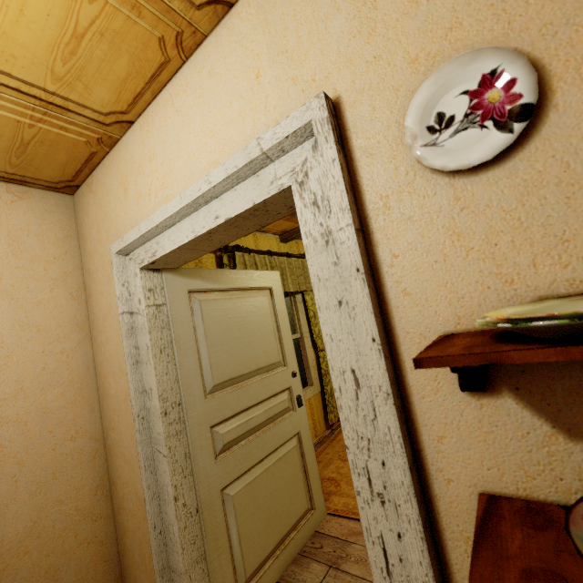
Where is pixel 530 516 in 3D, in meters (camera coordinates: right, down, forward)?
(0.51, 0.48, 0.62)

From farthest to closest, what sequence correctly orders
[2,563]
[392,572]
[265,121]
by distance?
[2,563] > [265,121] > [392,572]

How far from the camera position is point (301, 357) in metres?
4.21

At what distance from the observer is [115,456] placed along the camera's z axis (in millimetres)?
1949

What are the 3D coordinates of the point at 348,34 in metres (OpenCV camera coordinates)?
(0.17, -0.78, 0.88)

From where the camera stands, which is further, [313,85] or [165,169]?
[165,169]

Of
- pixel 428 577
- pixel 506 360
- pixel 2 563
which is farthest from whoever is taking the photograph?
pixel 2 563

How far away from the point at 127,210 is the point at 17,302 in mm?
941

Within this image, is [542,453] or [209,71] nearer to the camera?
[542,453]

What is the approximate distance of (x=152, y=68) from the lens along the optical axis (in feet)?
4.44

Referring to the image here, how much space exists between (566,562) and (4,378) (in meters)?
2.50

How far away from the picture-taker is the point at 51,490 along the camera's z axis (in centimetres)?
178

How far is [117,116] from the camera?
1.58m

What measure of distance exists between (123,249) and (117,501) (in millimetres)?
1681

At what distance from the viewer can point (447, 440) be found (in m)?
0.76

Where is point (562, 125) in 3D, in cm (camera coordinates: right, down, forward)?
(57, -35, 61)

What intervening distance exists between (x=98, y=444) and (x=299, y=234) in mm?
3105

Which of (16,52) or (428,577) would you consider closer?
(428,577)

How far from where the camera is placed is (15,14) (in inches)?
41.2

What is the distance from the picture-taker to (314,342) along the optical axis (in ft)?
14.4

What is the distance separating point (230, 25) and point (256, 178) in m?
0.65

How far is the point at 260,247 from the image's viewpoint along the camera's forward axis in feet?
12.7

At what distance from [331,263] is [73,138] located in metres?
1.75
